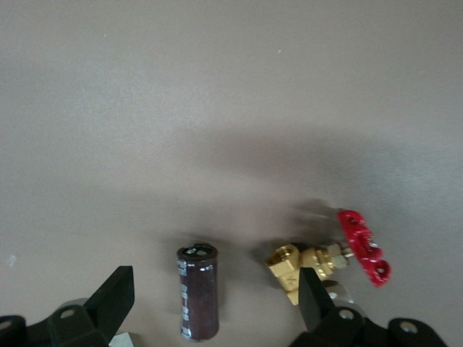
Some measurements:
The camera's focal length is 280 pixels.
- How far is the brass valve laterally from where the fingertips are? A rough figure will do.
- 45mm right.
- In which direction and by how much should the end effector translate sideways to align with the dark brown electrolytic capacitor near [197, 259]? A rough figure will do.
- 14mm left.
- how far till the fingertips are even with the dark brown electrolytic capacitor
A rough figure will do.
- Approx. 23mm.
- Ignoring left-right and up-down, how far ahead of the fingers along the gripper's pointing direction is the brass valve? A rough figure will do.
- Approx. 25mm.
